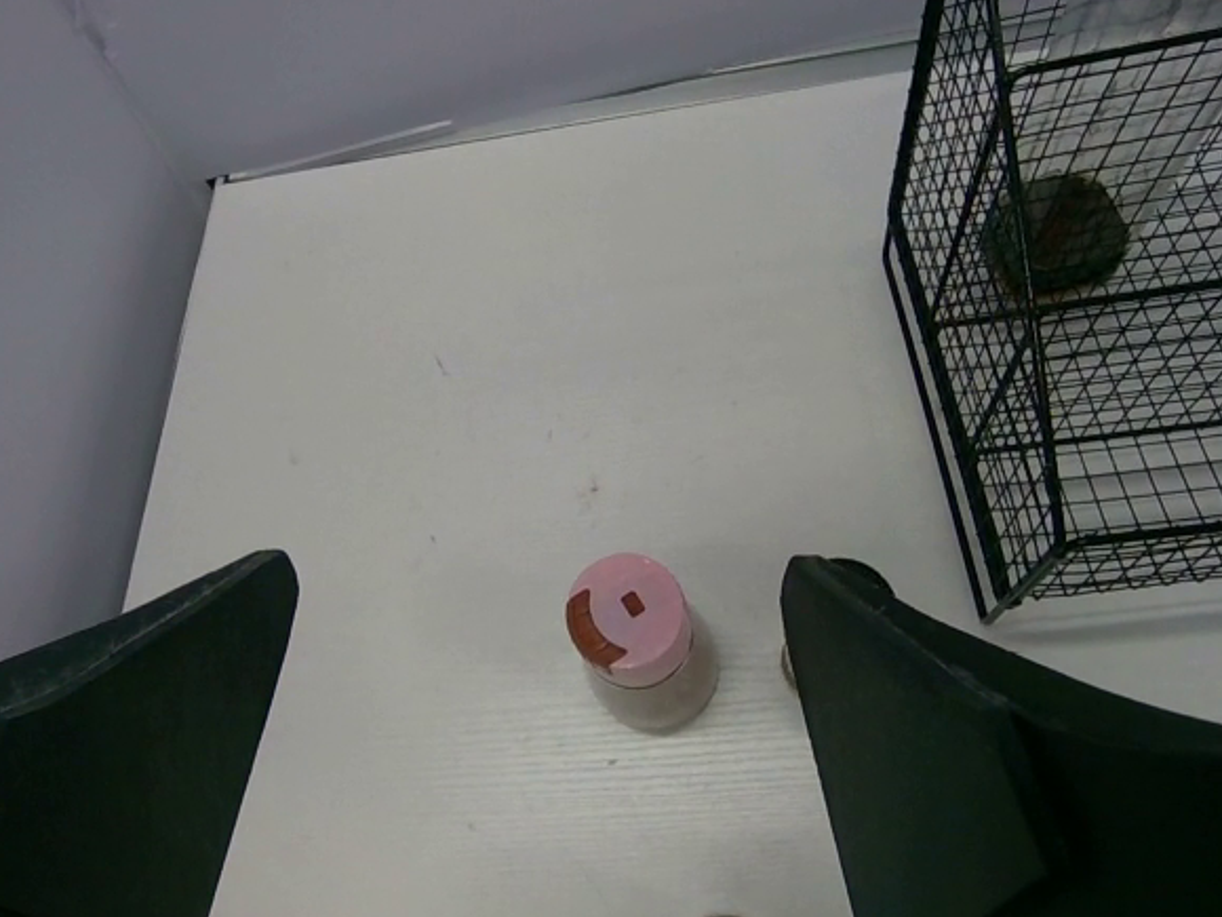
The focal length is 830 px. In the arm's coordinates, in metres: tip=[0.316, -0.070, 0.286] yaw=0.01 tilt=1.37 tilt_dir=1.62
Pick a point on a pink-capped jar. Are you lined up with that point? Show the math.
Pink-capped jar: at (649, 660)
Going straight down, the gripper lands at: (666, 776)
Offset right in the picture: about 0.003 m
Offset up in the picture: about 0.028 m
Picture right, in the arm's axes = (cos(yaw), sin(yaw)) = (cos(0.01), sin(0.01)) = (1.000, 0.010)
Picture up, in the arm's axes = (-sin(yaw), cos(yaw)) = (-0.010, 1.000)
Move = offset right * picture right + offset up * picture up = 0.003 * (1.000, 0.010) + 0.028 * (-0.010, 1.000) = (0.003, 0.028) m
Goal = tip + move = (0.316, -0.070) + (0.003, 0.028) = (0.319, -0.042) m
Length of the move = sqrt(0.003^2 + 0.028^2) = 0.028 m
Lined up (within 0.02 m)? 0.028 >= 0.02, so no
